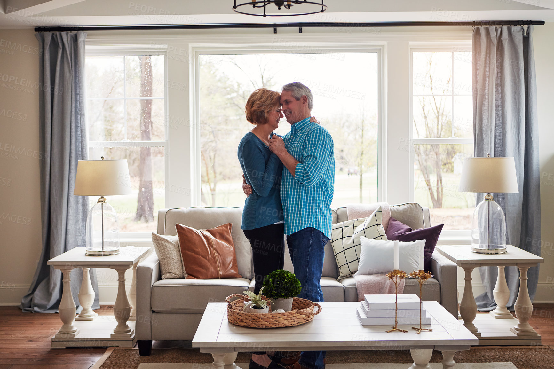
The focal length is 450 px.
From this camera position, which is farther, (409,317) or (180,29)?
(180,29)

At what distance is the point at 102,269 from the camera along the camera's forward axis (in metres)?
4.04

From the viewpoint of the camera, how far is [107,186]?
10.4 ft

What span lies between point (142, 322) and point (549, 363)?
8.29ft

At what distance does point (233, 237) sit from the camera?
3.43 m

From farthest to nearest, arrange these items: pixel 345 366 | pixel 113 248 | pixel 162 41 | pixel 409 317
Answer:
pixel 162 41 > pixel 113 248 > pixel 345 366 > pixel 409 317

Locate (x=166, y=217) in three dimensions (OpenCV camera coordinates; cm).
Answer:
(-86, 26, 347)

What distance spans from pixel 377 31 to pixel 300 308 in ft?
8.85

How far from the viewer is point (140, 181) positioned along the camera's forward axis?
4.09 meters

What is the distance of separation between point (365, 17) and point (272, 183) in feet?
7.02

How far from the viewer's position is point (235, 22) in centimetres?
381

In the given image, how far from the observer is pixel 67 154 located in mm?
3775

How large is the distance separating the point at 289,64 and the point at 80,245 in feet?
7.97

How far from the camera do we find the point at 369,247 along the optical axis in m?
3.07

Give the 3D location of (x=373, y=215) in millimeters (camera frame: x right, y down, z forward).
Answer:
(708, 227, 3293)

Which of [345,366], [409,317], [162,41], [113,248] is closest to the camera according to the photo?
[409,317]

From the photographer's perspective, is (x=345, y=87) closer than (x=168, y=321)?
No

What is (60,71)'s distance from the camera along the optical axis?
3812 millimetres

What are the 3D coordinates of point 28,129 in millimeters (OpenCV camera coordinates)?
(-2189, -487, 3947)

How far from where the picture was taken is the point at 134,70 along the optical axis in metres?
4.05

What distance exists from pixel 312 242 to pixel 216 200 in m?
2.06

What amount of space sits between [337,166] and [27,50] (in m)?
2.92

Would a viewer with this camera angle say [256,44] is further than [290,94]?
Yes
